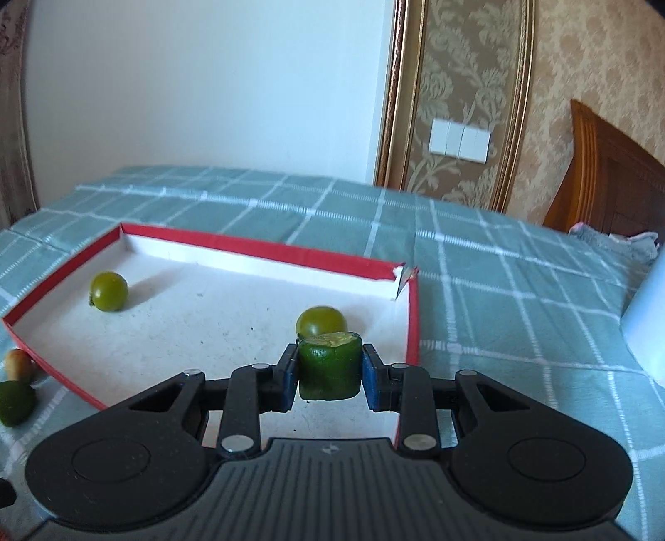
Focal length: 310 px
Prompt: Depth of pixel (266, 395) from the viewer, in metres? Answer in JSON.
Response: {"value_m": 0.088}

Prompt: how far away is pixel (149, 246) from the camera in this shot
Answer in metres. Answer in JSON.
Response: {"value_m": 0.295}

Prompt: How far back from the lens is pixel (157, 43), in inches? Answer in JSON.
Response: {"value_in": 22.5}

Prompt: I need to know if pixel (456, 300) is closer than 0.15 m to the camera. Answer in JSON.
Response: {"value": false}

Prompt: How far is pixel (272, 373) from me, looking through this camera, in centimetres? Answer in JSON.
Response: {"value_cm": 9.6}

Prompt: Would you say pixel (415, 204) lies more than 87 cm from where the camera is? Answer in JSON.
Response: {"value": false}

